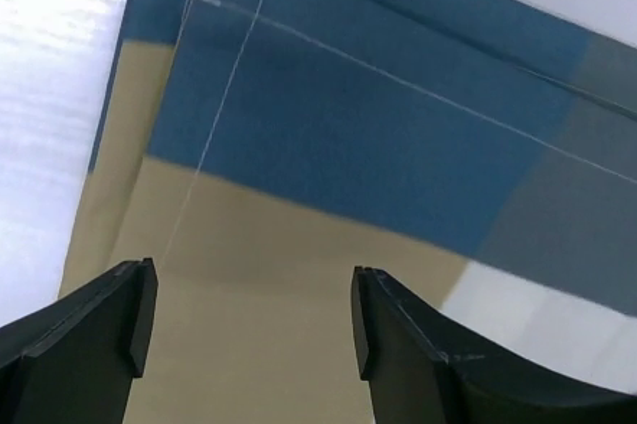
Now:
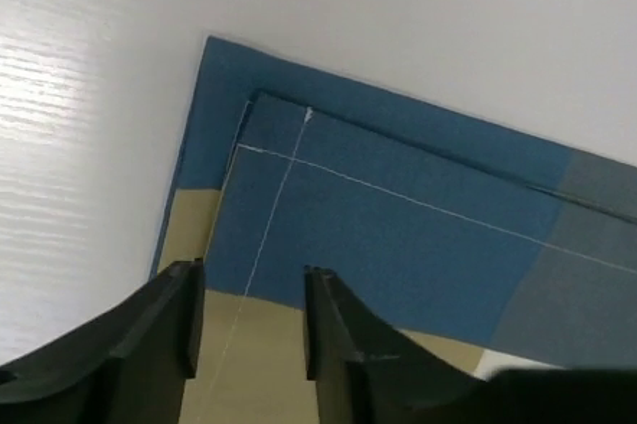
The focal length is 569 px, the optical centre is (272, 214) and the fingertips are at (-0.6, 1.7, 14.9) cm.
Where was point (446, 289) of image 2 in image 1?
[428, 187]
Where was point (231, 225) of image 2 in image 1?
[183, 89]
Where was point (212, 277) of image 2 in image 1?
[160, 148]
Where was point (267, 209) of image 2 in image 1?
[225, 74]
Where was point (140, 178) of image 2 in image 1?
[83, 24]
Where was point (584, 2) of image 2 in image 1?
out of view
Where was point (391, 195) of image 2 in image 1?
[370, 70]
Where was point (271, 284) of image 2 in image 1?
[228, 160]
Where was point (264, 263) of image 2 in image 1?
[220, 135]
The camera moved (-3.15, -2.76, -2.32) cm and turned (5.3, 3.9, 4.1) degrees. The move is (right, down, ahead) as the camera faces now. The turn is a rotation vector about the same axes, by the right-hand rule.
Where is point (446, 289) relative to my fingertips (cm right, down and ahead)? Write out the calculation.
In image 1: (428, 187)
Lens distortion: small
Corrected for the turn = (428, 187) rotated by (-5.3, -3.9, -4.1) degrees = (387, 230)
Disparity in x = 387 - 446 = -59 px
Pixels from centre = 387 - 272 = 115 px
Depth = (focal length × move right - pixels from centre × move ahead) / disparity = (569 × (-3.15) - 115 × (-2.32)) / (-59) = (-1792.35 - (-266.8)) / (-59) = -1525.55 / (-59) = 25.9 cm
Right of the camera = (x - centre x) × depth / focal length = (446 - 272) × 25.9 / 569 = 7.9 cm
Down from the camera = (y - centre y) × depth / focal length = (289 - 214) × 25.9 / 569 = 3.4 cm
From the fingertips = (right, down, depth) - fingertips = (7.9, 3.4, 25.9) - (-0.6, 1.7, 14.9) = (8.5, 1.7, 11.0) cm
Between the fingers? no
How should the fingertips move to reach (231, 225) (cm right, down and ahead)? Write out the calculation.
In image 1: (183, 89)
Lens distortion: small
Corrected for the turn = (183, 89) rotated by (-5.3, -3.9, -4.1) degrees = (138, 150)
Disparity in x = 138 - 231 = -93 px
Pixels from centre = 138 - 272 = -134 px
Depth = (focal length × move right - pixels from centre × move ahead) / disparity = (569 × (-3.15) - (-134) × (-2.32)) / (-93) = (-1792.35 - 310.88) / (-93) = -2103.23 / (-93) = 22.6 cm
Right of the camera = (x - centre x) × depth / focal length = (231 - 272) × 22.6 / 569 = -1.6 cm
Down from the camera = (y - centre y) × depth / focal length = (225 - 214) × 22.6 / 569 = 0.4 cm
From the fingertips = (right, down, depth) - fingertips = (-1.6, 0.4, 22.6) - (-0.6, 1.7, 14.9) = (-1.0, -1.3, 7.7) cm
Between the fingers? no
